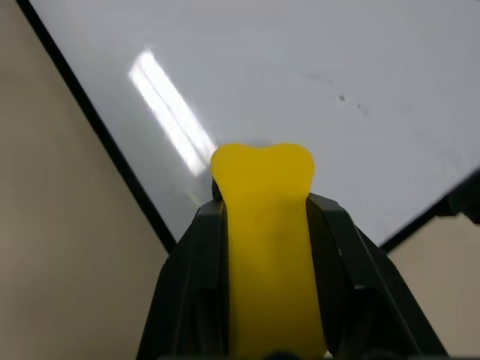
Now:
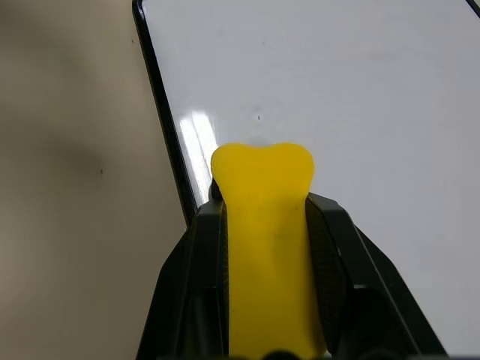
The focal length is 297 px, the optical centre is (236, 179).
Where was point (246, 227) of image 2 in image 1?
moved
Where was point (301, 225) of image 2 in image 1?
moved
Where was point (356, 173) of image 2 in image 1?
out of view
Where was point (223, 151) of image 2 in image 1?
moved
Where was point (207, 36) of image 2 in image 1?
out of view
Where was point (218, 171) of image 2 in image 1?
moved
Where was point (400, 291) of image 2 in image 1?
on the gripper
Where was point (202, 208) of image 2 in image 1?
on the gripper
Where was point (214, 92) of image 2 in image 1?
out of view
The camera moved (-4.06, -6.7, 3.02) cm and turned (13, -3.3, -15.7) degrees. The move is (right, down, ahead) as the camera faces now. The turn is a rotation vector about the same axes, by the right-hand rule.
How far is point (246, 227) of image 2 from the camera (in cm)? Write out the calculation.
Match in image 1: it moved, so can't triangulate
Depth by eye ≈ 9.0 cm
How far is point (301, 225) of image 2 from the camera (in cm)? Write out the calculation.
Match in image 1: it moved, so can't triangulate
Depth by eye ≈ 9.1 cm
